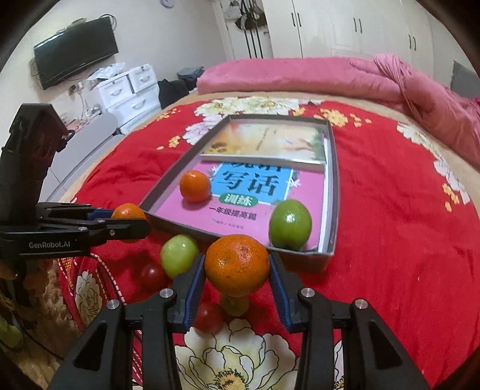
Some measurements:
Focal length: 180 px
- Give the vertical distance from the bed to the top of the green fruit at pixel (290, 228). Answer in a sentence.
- Its top is 0.041 meters up.
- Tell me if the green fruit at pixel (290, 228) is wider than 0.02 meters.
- yes
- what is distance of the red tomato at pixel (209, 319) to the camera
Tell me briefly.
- 0.133 meters, roughly.
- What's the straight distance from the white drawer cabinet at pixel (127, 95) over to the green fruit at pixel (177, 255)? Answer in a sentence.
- I get 1.503 meters.
